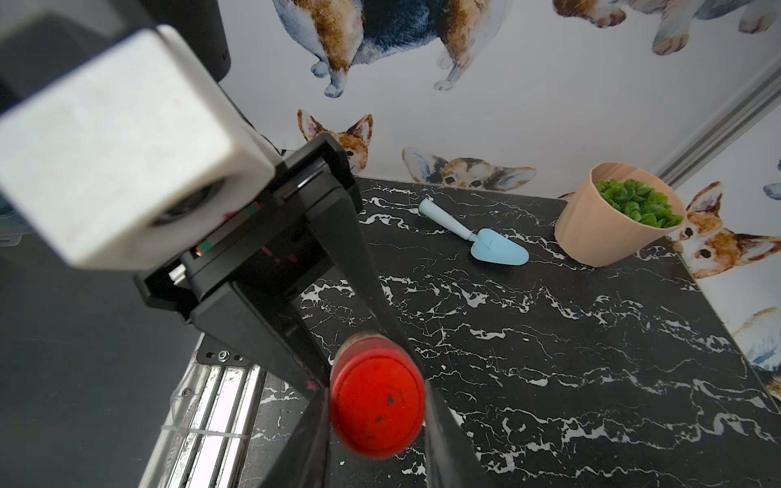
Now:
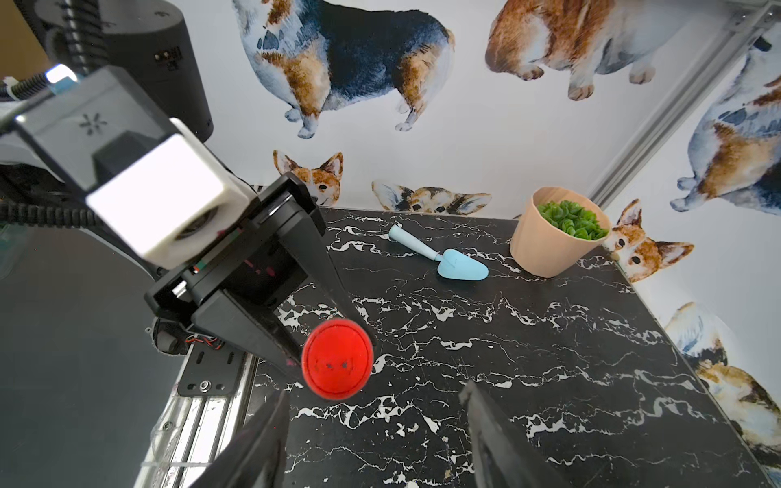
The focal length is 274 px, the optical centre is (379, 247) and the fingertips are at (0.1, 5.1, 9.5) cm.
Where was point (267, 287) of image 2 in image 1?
[287, 276]
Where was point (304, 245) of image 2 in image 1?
[338, 231]
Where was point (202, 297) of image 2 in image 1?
[205, 291]
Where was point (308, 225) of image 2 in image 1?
[346, 207]
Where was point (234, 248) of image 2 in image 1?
[249, 229]
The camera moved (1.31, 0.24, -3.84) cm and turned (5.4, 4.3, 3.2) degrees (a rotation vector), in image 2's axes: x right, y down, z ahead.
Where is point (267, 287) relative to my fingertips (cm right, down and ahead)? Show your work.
In image 1: (287, 276)
Lens distortion: small, but non-square pixels can throw off triangulation
Estimated depth ~ 17.4 cm
Right of the camera = (x - centre x) * depth / focal length = (267 - 379) * 17.4 / 274 = -7.1 cm
Down from the camera = (y - centre y) * depth / focal length = (287 - 247) * 17.4 / 274 = 2.5 cm
From the fingertips = (right, down, depth) - fingertips = (-7.1, 2.5, 17.4) - (0.1, 5.1, 9.5) = (-7.2, -2.6, 7.9) cm
Between the fingers? no
